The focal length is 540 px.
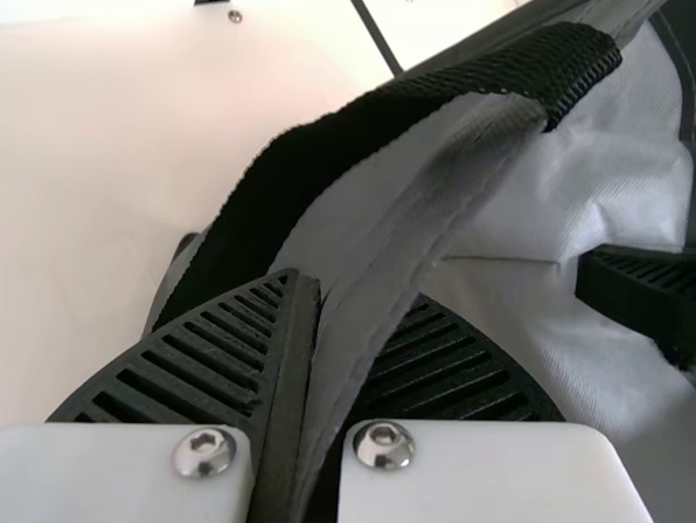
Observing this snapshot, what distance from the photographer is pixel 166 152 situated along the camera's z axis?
0.453 meters

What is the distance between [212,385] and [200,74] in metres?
0.460

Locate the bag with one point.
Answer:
[613, 177]

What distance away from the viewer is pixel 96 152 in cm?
42.5

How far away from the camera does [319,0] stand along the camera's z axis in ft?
1.921

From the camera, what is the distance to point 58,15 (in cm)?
44.0

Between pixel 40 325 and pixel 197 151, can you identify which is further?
pixel 197 151

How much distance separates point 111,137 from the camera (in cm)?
43.5

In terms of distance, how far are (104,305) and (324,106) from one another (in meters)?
0.288

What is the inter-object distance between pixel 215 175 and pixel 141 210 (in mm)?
71

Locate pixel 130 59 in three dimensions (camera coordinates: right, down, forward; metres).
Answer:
(-0.190, -0.176, 0.461)

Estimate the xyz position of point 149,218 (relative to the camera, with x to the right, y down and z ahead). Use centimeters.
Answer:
(-15.9, -3.5, 43.1)

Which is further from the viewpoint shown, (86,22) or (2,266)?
(86,22)

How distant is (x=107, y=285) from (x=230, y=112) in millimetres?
193

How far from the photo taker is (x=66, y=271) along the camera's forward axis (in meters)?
0.392

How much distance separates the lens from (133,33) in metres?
0.469

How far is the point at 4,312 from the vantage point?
14.47 inches
